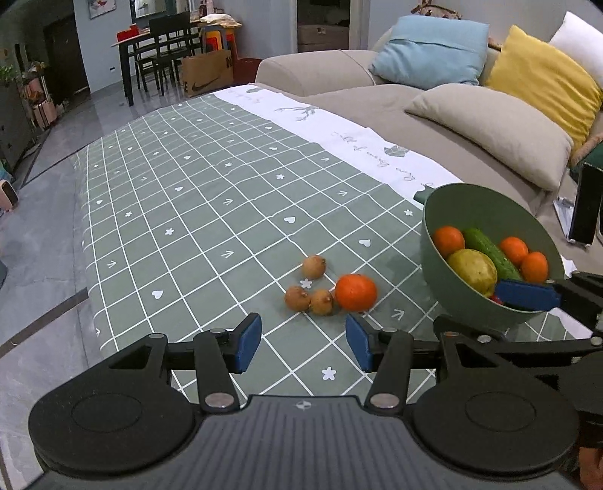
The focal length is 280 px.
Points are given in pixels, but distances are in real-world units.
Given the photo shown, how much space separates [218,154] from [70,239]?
99.5cm

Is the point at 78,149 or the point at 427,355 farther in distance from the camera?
the point at 78,149

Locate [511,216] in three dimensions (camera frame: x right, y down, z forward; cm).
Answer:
(28.4, -4.8, 30.4)

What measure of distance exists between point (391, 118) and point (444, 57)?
0.493 metres

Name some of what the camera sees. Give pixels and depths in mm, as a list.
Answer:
- tablecloth (211,210): 399 mm
- beige sofa (377,101): 721 mm
- green bowl (447,284): 237 mm

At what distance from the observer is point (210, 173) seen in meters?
0.465

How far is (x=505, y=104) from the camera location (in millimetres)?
543

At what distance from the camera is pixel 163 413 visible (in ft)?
0.166

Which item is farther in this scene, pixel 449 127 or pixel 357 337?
pixel 449 127

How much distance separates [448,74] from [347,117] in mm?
522

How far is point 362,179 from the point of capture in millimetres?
451

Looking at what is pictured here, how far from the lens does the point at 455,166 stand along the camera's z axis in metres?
0.499

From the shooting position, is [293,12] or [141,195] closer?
[141,195]

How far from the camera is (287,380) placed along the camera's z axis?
0.241 metres

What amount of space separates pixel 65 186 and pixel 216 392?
6.398ft

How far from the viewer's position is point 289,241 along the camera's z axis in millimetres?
355

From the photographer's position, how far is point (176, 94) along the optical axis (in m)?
2.249

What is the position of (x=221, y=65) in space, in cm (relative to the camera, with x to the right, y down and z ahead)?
(-72.6, -165.8, 203.8)
